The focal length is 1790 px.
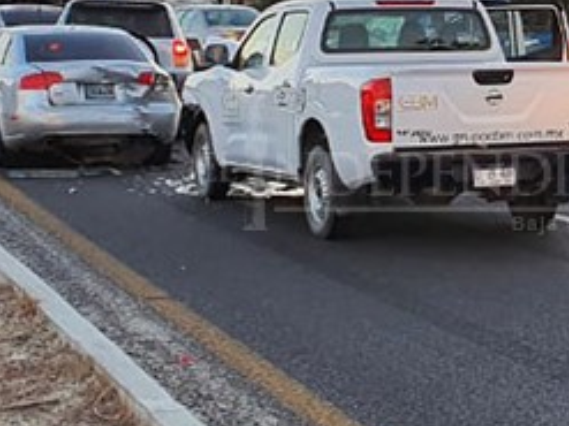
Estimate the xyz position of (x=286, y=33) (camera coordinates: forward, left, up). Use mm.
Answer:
(14078, -20, 1410)

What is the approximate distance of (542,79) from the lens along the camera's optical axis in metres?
12.4

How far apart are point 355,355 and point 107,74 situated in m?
9.92

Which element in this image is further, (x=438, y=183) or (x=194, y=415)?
(x=438, y=183)

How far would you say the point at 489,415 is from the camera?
745 cm

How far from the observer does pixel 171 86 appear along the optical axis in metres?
18.8

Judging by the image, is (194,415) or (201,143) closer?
(194,415)

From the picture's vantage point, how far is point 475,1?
13995mm

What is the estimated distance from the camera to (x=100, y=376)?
7.76 m

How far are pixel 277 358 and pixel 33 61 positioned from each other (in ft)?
33.2

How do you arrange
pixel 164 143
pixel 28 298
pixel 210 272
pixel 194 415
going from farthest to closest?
pixel 164 143
pixel 210 272
pixel 28 298
pixel 194 415

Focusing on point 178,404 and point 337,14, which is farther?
point 337,14

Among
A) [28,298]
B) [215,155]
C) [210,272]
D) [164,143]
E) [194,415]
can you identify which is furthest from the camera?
[164,143]

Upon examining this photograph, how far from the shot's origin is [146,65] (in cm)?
1861

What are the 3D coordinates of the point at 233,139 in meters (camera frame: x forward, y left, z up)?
(14.95, 0.41, 0.61)

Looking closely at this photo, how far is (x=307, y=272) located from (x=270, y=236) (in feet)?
6.21

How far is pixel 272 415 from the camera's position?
7482mm

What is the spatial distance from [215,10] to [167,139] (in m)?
11.0

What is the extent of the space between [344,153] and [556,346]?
386 cm

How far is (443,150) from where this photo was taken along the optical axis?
12.2 metres

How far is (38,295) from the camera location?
979 cm

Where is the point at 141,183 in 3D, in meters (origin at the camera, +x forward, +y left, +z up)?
(17.28, 1.35, 0.29)

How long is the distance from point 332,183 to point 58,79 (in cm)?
605
